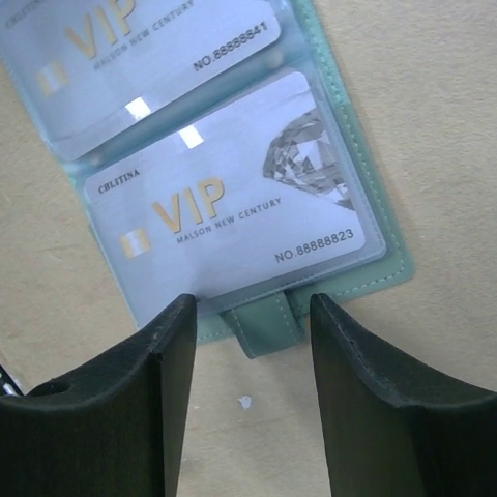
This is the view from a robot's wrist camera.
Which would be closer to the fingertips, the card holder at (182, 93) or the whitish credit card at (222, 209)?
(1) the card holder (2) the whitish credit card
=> 2
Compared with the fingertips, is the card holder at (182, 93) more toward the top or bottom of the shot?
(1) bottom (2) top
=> 2
